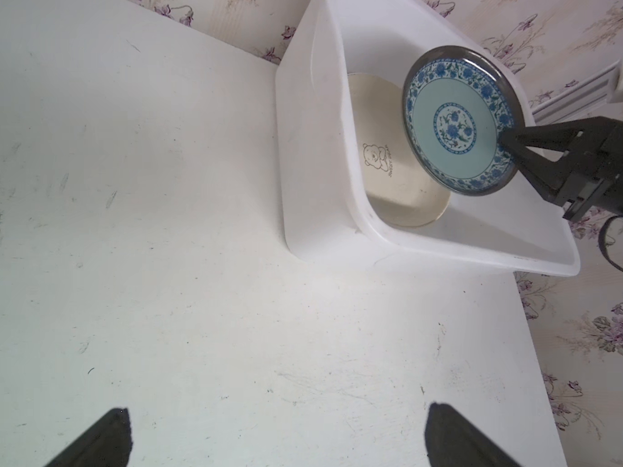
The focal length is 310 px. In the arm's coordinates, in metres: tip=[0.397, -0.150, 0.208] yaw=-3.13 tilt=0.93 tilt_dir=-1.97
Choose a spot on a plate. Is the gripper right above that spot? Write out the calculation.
Plate: pixel (461, 104)
Going straight down, the gripper lands at: (166, 393)
Error right in the image: about 0.248 m
Error up in the image: about 0.269 m
Image right, in the arm's axes = (cos(yaw), sin(yaw)) = (cos(-3.13), sin(-3.13)) = (-1.000, -0.012)
Image up, in the arm's axes = (-sin(yaw), cos(yaw)) = (0.012, -1.000)
Move = error right * image right + error up * image up = 0.248 * (-1.000, -0.012) + 0.269 * (0.012, -1.000) = (-0.245, -0.272) m
Target = tip + move = (0.397, -0.150) + (-0.245, -0.272) = (0.152, -0.422) m
Length of the move = sqrt((-0.245)^2 + (-0.272)^2) = 0.366 m
Lined up (within 0.02 m)? 0.366 >= 0.02, so no
